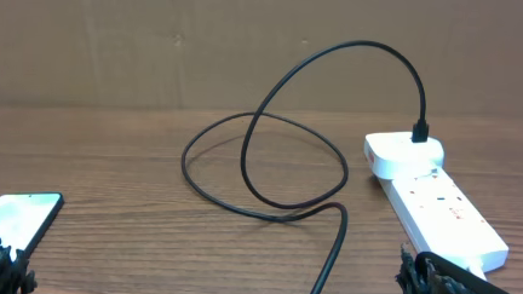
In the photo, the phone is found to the left of the gripper.
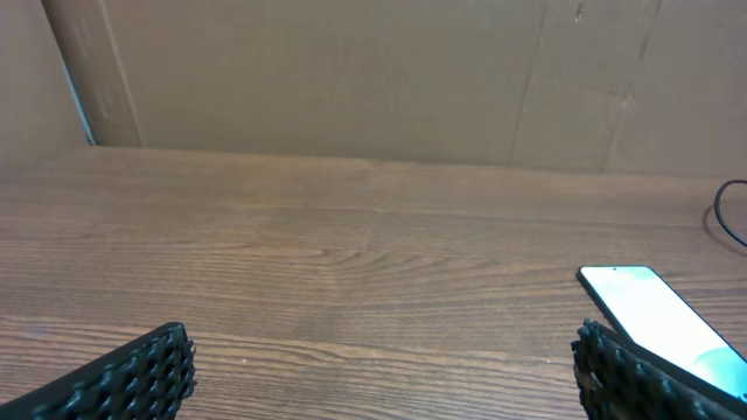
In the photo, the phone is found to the right of the gripper.
